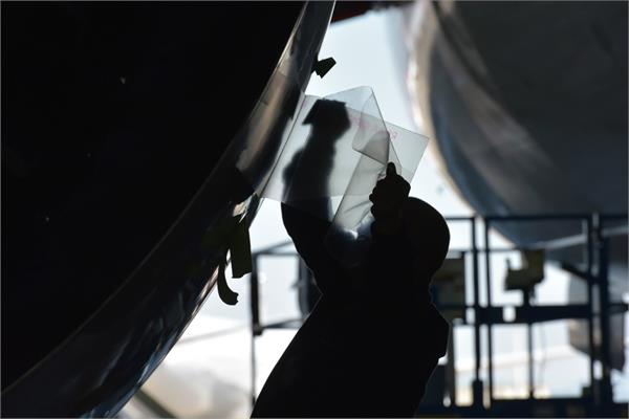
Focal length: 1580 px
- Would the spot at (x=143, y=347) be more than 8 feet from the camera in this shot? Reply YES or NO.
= YES.
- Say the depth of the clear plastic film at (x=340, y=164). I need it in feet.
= 13.9
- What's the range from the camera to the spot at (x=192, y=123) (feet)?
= 11.9
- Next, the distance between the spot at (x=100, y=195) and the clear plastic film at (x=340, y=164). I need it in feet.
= 2.8
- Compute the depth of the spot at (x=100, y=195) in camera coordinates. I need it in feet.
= 11.8
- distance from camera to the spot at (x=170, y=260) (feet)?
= 12.3
